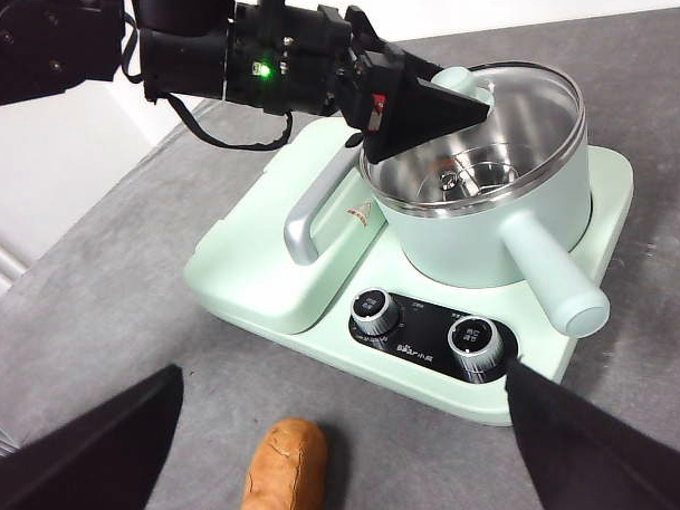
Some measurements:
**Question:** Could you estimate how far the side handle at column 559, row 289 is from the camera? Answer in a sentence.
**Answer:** The scene depth at the side handle at column 559, row 289 is 27.4 centimeters.

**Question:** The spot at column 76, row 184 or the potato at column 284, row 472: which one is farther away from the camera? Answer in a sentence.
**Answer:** Between the spot at column 76, row 184 and the potato at column 284, row 472, the more distant from the lens is the spot at column 76, row 184.

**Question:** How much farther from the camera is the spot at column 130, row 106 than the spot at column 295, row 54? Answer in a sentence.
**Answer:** In this image, the spot at column 130, row 106 is behind the spot at column 295, row 54 by roughly 122.8 centimeters.

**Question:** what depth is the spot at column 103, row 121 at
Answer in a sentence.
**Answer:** From where the picture was taken, the spot at column 103, row 121 is about 150.8 centimeters away.

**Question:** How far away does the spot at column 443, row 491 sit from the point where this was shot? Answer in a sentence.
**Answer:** In this image, the depth of the spot at column 443, row 491 is roughly 34.6 centimeters.

